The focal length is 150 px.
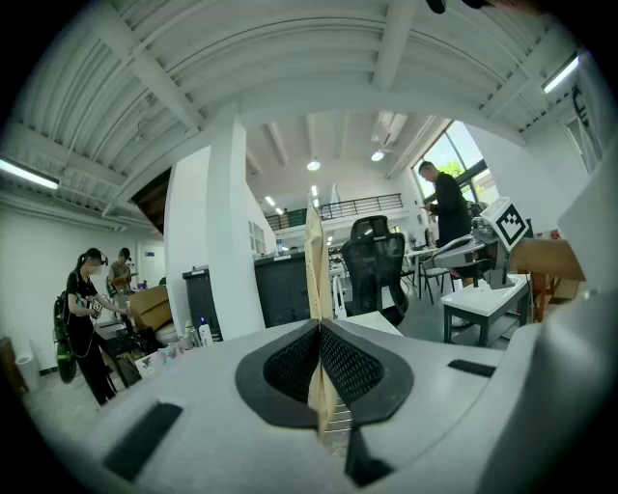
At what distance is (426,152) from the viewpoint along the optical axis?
4.056 metres

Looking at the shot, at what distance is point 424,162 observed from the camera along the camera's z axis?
4.011ft

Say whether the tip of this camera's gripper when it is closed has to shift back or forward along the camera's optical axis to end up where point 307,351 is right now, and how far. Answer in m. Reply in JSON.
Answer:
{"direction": "back", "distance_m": 0.025}

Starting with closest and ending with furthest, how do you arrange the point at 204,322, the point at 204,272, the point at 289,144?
the point at 204,322 → the point at 204,272 → the point at 289,144

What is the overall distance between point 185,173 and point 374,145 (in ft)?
20.701

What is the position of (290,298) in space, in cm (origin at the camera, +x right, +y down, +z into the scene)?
(-17.9, 40.8, 111.6)

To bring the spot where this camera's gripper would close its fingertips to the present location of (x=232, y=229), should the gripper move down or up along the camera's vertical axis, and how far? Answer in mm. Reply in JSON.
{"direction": "up", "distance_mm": 170}

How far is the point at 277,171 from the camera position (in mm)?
5947

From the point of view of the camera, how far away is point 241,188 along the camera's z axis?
1050 millimetres

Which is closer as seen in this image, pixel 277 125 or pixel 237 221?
pixel 237 221

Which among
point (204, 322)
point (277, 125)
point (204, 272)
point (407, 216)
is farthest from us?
point (407, 216)

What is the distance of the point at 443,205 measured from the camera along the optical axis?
1044 mm

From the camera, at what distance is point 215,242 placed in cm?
85.6

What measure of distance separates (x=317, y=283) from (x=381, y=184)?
7.408 metres

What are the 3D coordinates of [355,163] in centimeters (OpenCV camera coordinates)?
(197.2, -385.7, 602.9)

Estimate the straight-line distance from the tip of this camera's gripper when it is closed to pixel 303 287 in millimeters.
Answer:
1067

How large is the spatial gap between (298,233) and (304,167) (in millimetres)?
2970

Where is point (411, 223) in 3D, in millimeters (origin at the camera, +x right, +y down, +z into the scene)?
(4401, -1073, 5743)

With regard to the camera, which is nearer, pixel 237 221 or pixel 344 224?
pixel 237 221

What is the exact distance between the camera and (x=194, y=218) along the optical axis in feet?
4.800

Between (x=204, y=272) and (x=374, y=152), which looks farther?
(x=374, y=152)

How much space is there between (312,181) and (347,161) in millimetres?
1906

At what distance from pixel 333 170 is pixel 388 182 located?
267.6 cm

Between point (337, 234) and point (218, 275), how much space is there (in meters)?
5.936

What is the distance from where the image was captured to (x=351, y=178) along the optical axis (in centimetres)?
606.8

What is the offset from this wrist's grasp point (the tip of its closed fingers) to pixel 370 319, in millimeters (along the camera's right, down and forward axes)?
(365, 418, 748)

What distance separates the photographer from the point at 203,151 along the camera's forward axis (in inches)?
62.75
